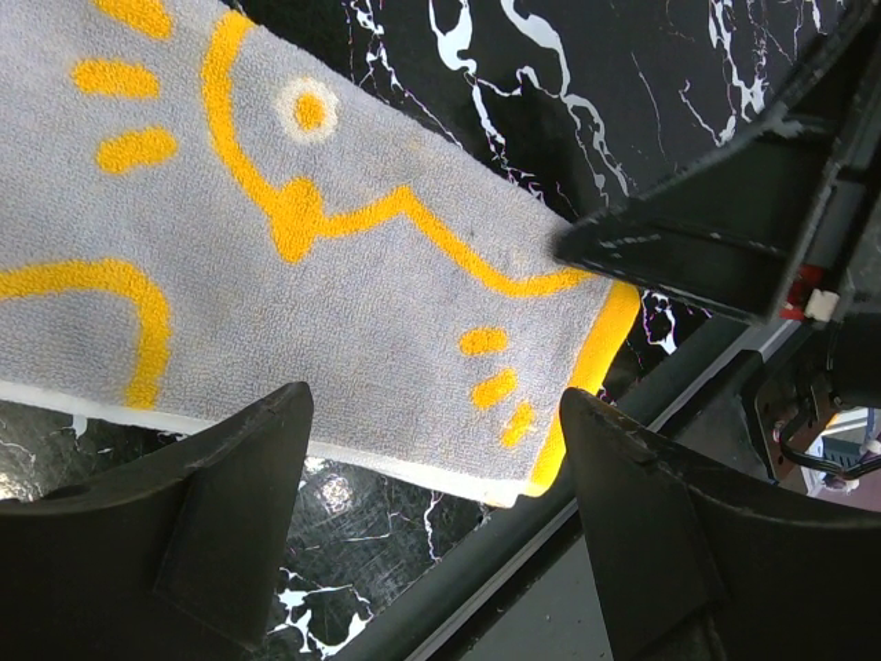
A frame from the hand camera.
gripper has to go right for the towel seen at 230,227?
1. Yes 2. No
2.

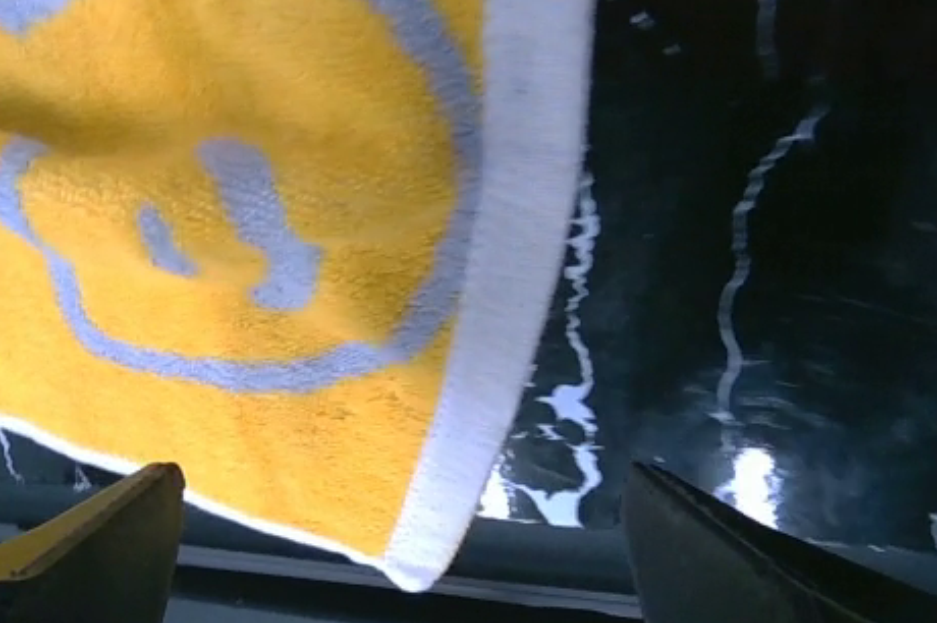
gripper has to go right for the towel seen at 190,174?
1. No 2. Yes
1.

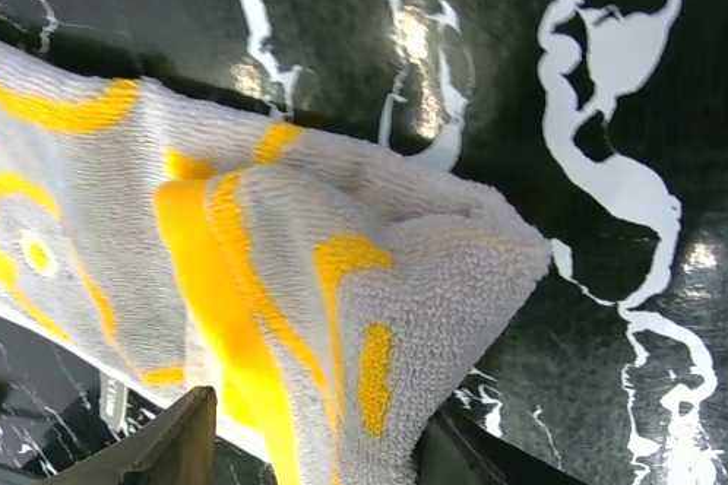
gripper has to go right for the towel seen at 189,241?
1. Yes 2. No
2.

